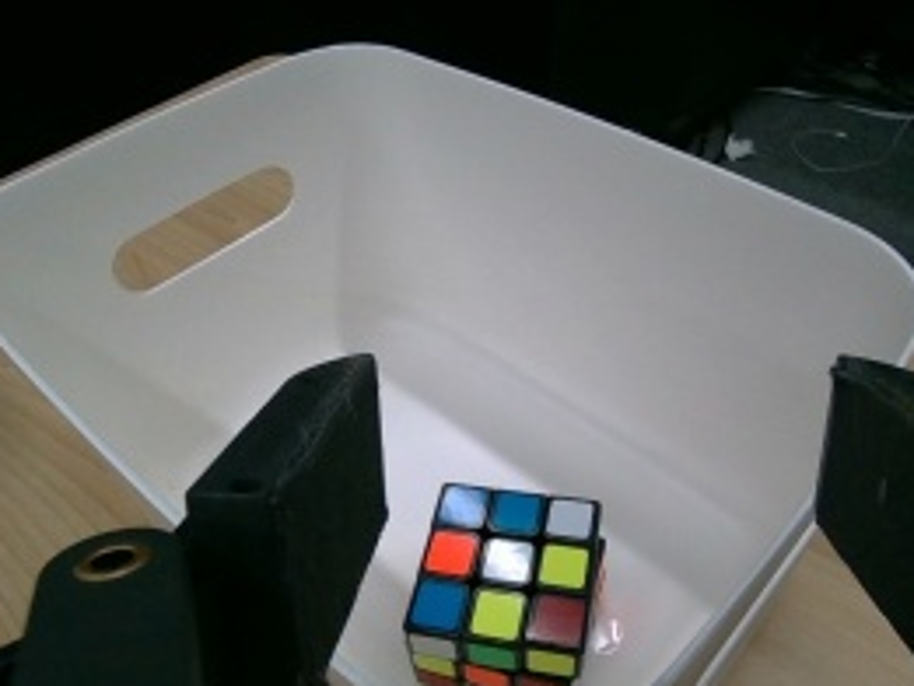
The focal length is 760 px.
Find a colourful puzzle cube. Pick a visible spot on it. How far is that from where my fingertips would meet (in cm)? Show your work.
Where the fingertips would meet: pixel (600, 443), depth: about 11.2 cm
Colourful puzzle cube: pixel (499, 617), depth: about 23.3 cm
Ahead = object depth - fingertip depth = 23.3 - 11.2 = 12.1 cm
Right of the fingertips: about -2.1 cm
Down from the fingertips: about 6.2 cm
Distance = sqrt(ahead^2 + right^2 + down^2) = sqrt(12.1^2 + (-2.1)^2 + 6.2^2) = 13.8 cm
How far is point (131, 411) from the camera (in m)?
0.311
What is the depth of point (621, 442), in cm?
34.5
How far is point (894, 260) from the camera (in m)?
0.210
